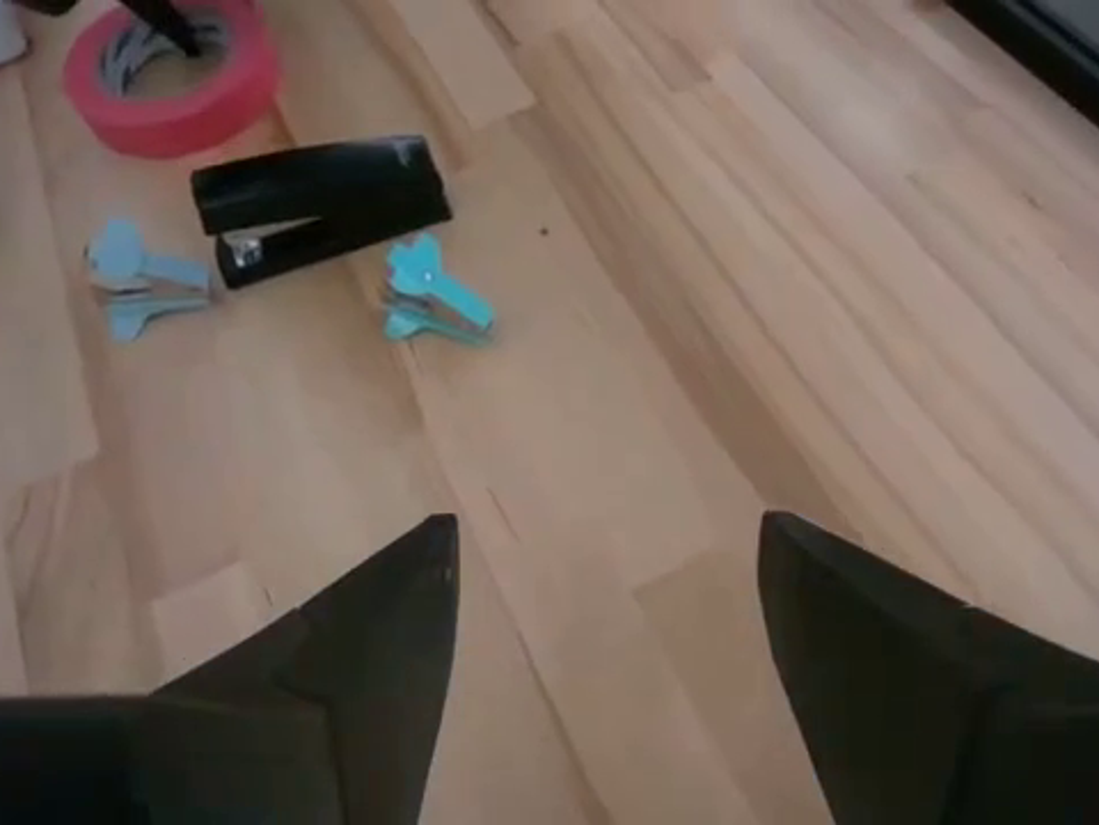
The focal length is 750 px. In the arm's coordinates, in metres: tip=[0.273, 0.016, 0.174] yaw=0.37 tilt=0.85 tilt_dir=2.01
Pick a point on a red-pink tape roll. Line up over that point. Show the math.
Red-pink tape roll: pixel (168, 127)
Going straight down, the gripper lands at: (614, 706)
Error right in the picture ≈ -0.228 m
Error up in the picture ≈ 0.291 m
Picture right, in the arm's axes = (cos(yaw), sin(yaw)) = (cos(0.37), sin(0.37)) = (0.932, 0.362)
Picture up, in the arm's axes = (-sin(yaw), cos(yaw)) = (-0.362, 0.932)
Move = error right × picture right + error up × picture up = -0.228 × (0.932, 0.362) + 0.291 × (-0.362, 0.932) = (-0.318, 0.189) m
Goal = tip + move = (0.273, 0.016) + (-0.318, 0.189) = (-0.045, 0.205) m
Length of the move = √((-0.318)² + 0.189²) = 0.370 m
Lined up to begin with (within 0.02 m)? 0.370 ≥ 0.02, so no
